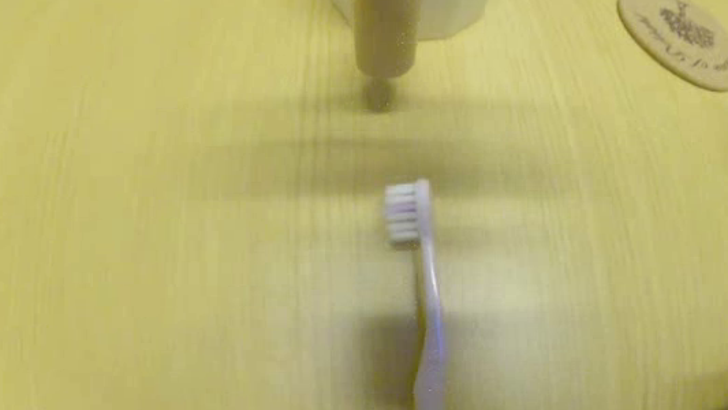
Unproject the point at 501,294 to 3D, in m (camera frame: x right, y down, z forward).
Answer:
(0.051, 0.037, 0.153)

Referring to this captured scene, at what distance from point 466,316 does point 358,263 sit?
0.150 ft

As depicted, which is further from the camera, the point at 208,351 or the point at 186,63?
the point at 186,63

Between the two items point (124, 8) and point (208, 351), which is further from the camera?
point (124, 8)

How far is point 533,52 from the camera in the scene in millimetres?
196

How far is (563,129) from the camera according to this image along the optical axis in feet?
0.590

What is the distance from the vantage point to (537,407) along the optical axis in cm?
13.7

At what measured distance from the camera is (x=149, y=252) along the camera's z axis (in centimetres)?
16.7

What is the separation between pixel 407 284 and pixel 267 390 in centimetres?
6.9

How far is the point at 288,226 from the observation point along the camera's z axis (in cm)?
16.7

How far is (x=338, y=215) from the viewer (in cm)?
16.7

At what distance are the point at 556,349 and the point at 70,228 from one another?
8.75 inches

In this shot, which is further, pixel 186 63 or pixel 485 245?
pixel 186 63

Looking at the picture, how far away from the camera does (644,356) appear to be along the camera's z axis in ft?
0.458

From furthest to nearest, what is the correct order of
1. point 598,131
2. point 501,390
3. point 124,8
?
point 124,8 → point 598,131 → point 501,390

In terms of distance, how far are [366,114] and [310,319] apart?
9.8 cm

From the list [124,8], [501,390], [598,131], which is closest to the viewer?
[501,390]

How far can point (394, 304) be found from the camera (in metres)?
0.154

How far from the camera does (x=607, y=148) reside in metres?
0.176

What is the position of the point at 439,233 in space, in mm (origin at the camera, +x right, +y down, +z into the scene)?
(28, 12, 163)

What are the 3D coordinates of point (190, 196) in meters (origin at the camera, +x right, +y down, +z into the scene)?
(-0.073, -0.006, 0.175)

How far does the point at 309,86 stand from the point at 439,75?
0.058 meters

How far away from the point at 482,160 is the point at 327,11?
0.402ft
